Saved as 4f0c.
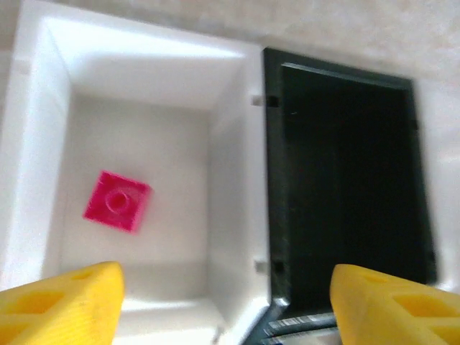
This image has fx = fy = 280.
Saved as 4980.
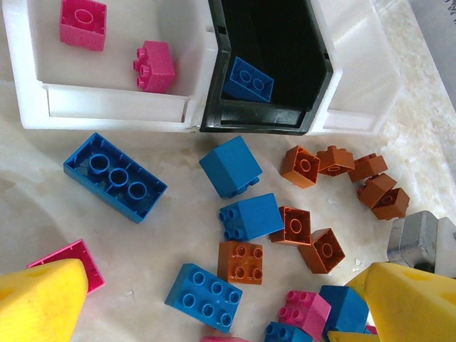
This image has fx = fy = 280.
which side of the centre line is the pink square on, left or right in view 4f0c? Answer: Left
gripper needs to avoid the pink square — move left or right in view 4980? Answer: Right
